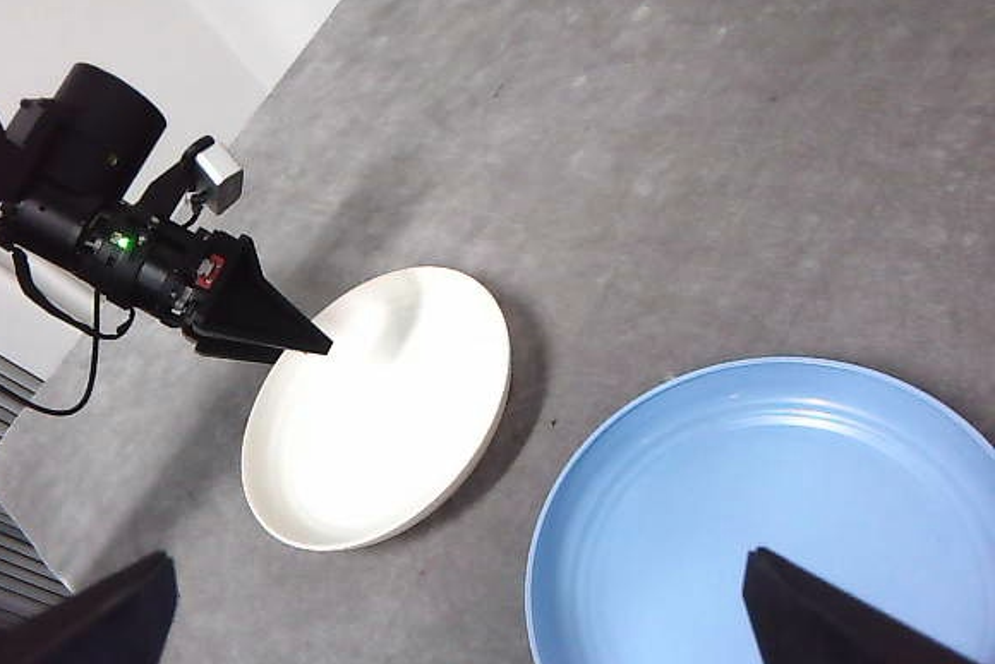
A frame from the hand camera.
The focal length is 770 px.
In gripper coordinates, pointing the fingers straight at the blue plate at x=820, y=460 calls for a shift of 15.7 cm right and 8.0 cm down.
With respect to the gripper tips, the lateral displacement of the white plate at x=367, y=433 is 5.8 cm left.
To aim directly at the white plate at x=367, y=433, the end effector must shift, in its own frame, down.
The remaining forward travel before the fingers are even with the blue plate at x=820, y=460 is 20.0 cm.
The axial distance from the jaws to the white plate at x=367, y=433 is 33.8 cm.
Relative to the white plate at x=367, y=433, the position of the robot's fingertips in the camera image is lower.
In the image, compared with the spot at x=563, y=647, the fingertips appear higher.
